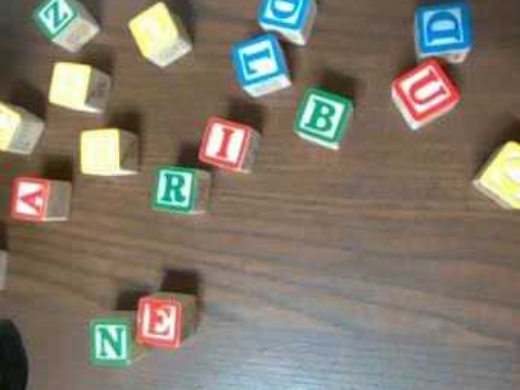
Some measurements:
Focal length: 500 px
If someone viewed this photo upside down, would the yellow block near (153,26) look lower than the cube near (514,176) to them? Answer: yes
Which of the yellow block near (153,26) or the cube near (514,176) would a right-to-left scan of the image pass over second? Answer: the yellow block
A tight bounding box around the yellow block near (153,26) must grow to also include the cube near (514,176). Which side edge has to be pushed outward, the right or left one? Answer: right
If a level laser beam moves downward across the image from its top, which of the cube near (514,176) or the yellow block near (153,26) does it cross first? Answer: the yellow block
